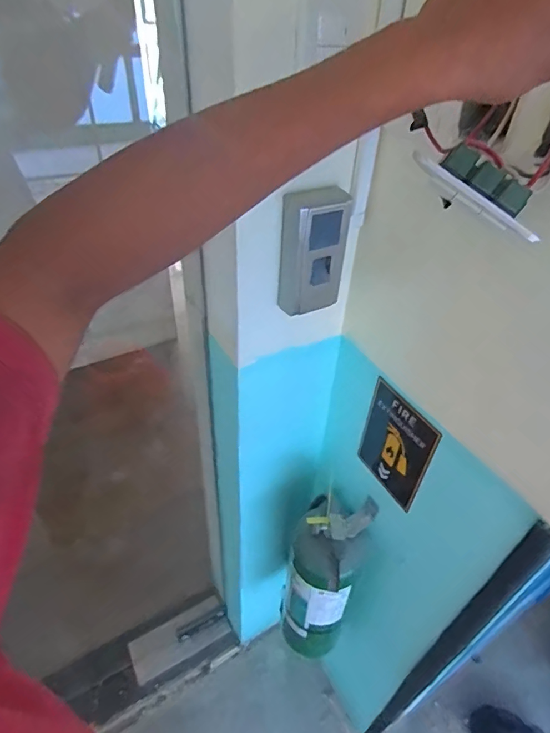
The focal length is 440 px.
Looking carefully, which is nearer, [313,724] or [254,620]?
[313,724]

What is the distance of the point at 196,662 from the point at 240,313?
116.0 centimetres

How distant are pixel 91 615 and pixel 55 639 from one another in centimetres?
11.8

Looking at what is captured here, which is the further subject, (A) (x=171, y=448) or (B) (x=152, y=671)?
(A) (x=171, y=448)

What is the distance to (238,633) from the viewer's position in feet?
4.27

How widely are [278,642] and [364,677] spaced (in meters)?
0.25

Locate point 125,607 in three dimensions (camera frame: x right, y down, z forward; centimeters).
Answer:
(-51.2, 82.4, 152.8)

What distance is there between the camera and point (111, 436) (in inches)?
72.52

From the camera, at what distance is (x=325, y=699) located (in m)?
1.20

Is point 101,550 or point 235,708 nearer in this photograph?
point 235,708

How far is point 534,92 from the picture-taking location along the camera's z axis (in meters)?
0.35

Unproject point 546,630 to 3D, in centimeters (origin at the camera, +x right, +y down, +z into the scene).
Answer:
(86.4, 83.9, 140.3)

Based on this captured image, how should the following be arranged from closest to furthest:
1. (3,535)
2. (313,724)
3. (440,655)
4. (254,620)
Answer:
(3,535) < (440,655) < (313,724) < (254,620)

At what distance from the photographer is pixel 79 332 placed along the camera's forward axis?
25.6 centimetres

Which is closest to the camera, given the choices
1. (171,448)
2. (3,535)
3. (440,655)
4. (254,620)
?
(3,535)

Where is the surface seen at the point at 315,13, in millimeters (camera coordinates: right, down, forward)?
(37, -325, 399)

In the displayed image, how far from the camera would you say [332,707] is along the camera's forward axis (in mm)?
1186

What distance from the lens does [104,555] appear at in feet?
5.29

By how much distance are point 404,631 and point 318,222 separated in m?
1.09

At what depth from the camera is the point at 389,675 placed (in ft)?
3.79

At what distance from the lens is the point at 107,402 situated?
6.220ft

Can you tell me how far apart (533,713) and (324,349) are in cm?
129.2

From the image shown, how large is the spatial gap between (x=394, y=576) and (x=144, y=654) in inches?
29.53
